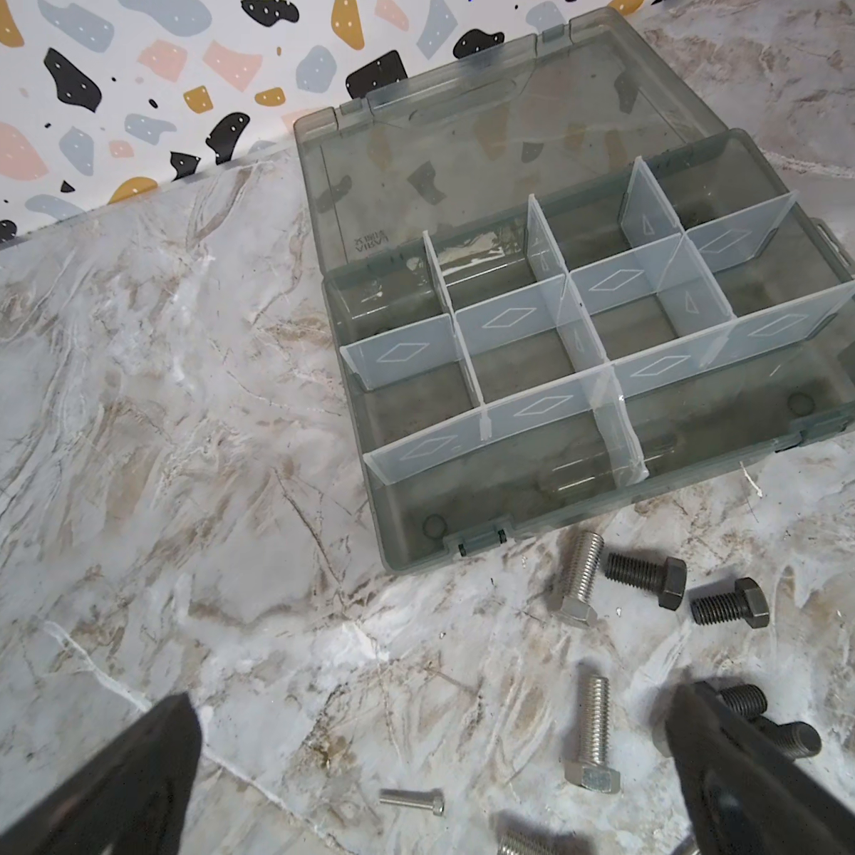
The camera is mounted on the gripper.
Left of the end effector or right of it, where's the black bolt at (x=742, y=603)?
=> Right.
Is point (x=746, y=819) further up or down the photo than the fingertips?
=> Down.
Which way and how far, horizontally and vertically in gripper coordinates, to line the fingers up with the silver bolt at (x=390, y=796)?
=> Left by 2.3 centimetres / down by 18.8 centimetres.
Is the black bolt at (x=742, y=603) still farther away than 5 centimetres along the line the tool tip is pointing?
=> Yes.
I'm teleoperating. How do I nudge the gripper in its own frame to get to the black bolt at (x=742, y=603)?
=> Right by 16.6 centimetres / down by 9.6 centimetres / forward by 13.3 centimetres.
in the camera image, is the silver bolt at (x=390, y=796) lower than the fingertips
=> Yes.
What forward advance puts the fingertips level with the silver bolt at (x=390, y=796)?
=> 9.5 centimetres.
